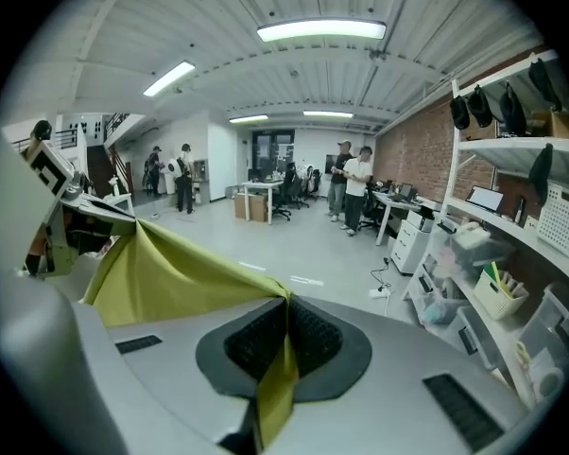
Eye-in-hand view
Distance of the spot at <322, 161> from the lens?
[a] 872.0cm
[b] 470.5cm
b
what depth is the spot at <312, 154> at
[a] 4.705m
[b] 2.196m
a
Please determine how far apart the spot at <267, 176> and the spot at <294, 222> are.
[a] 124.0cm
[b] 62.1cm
a
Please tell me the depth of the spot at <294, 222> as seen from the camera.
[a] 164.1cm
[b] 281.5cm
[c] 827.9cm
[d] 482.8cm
b
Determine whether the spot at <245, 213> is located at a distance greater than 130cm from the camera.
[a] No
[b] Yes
b
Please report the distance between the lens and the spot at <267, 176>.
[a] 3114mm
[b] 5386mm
a
